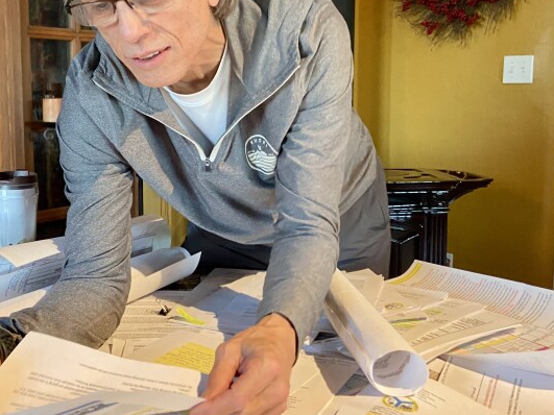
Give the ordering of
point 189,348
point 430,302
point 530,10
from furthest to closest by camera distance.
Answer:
point 530,10 > point 430,302 > point 189,348

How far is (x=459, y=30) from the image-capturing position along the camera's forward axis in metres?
2.86

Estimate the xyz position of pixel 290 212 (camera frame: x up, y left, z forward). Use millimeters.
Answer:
(-6, -17, 858)

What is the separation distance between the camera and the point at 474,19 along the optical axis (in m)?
2.81

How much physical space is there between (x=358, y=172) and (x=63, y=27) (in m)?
1.80

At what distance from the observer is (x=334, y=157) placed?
886 mm

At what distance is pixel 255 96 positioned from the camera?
89 cm

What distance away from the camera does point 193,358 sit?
0.74 metres

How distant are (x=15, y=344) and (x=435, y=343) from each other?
462mm

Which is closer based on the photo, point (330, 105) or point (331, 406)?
point (331, 406)

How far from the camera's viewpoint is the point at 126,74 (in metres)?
0.92

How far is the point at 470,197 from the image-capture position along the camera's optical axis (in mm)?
2947

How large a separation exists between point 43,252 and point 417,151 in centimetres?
238

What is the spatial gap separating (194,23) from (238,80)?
0.38ft

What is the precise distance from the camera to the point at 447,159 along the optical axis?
3.01 m

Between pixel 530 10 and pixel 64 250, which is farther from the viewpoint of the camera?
pixel 530 10

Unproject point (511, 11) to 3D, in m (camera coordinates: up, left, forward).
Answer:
(0.80, -0.95, 2.74)

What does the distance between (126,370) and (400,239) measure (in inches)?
68.2

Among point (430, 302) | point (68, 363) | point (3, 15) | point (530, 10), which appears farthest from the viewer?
point (530, 10)

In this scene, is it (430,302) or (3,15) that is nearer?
(430,302)

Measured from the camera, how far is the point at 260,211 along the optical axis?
101 cm

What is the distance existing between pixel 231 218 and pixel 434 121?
7.17 ft

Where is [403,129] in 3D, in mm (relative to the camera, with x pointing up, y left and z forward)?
(364, -581, 3108)
